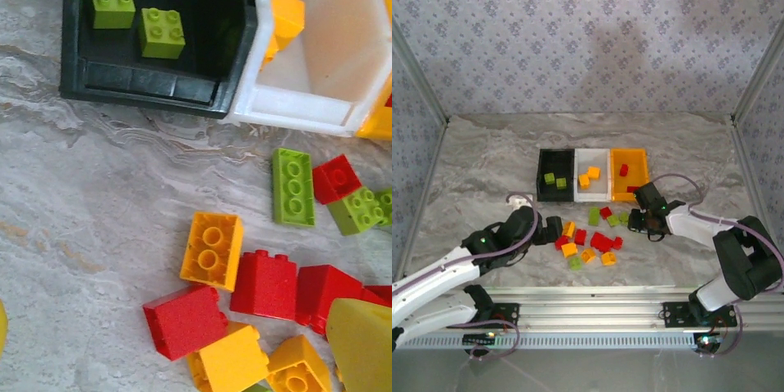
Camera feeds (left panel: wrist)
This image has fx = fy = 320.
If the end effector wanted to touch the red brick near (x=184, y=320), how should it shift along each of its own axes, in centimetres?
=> right: 1.1 cm, then down: 7.6 cm, then forward: 7.0 cm
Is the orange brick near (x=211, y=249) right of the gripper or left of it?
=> right
